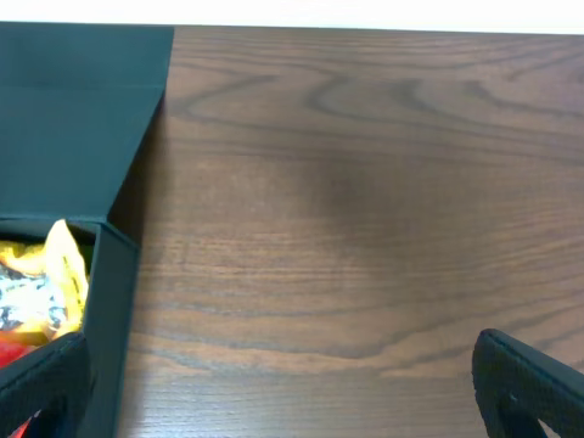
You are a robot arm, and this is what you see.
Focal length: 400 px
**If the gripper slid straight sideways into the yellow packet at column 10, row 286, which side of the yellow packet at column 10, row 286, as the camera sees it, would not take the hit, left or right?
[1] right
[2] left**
2

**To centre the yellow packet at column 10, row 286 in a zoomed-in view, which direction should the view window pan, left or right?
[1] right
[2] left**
2

